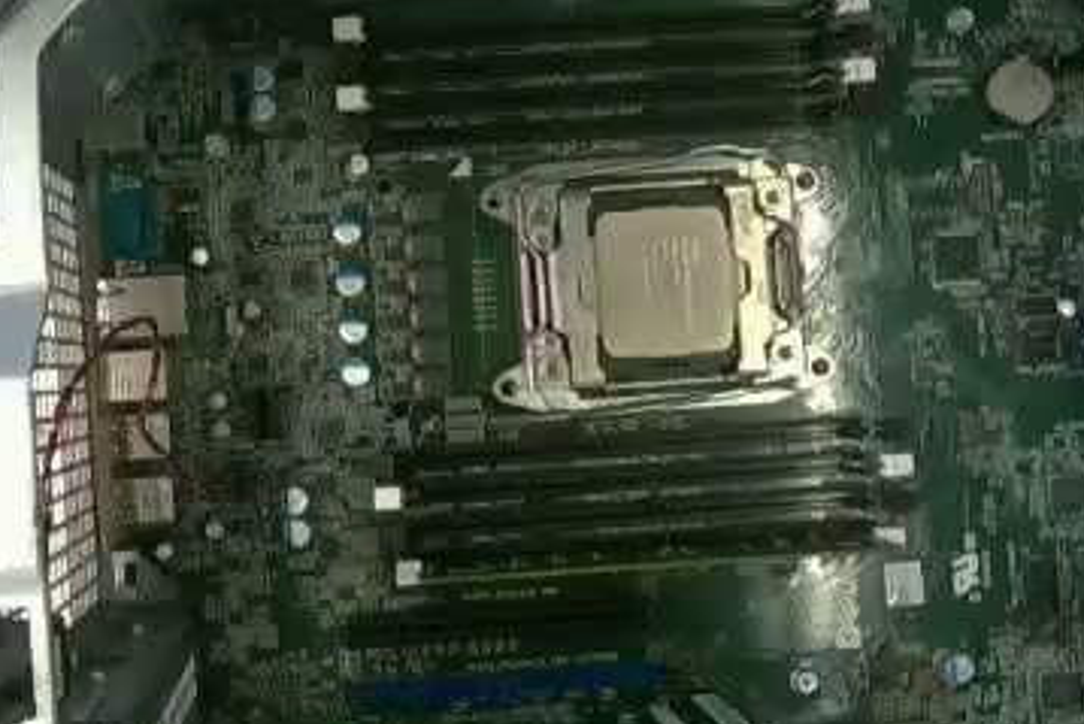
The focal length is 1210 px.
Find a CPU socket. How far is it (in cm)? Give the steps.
Pixel: (661, 262)
Edges: (521, 289), (799, 271)
Size in pixels = sqrt((799 - 521)^2 + (289 - 271)^2) = 279 px
Real size: about 8.3 cm
Depth = focal length * real size / size in pixels = 1210 * 8.3 / 279 = 36.0 cm
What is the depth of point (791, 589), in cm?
35.8
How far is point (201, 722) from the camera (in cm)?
34.0
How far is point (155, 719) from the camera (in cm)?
27.2
